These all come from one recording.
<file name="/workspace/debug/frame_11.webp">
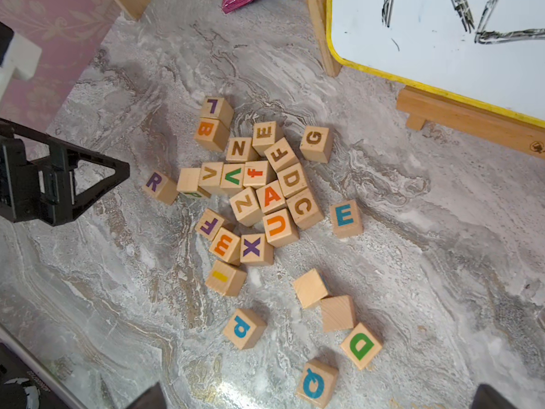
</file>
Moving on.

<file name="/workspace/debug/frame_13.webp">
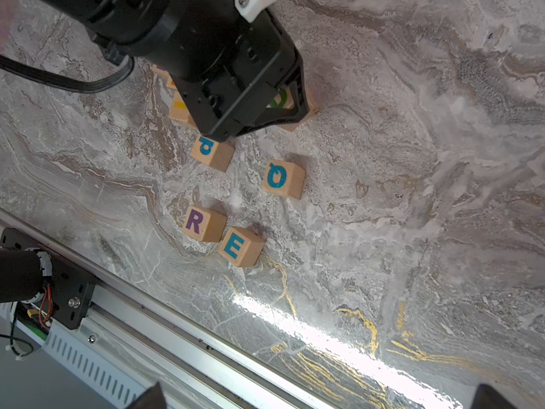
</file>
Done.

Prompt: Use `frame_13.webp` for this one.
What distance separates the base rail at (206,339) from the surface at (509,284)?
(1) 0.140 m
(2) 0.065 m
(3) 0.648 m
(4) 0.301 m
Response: 4

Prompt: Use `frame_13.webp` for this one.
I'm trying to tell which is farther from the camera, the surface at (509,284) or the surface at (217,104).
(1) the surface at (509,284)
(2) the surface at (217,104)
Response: 1

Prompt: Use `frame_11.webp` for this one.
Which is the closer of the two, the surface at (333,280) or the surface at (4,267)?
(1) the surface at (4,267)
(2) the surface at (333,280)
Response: 2

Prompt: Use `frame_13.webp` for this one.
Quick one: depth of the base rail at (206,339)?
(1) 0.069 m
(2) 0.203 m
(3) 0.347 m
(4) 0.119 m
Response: 3

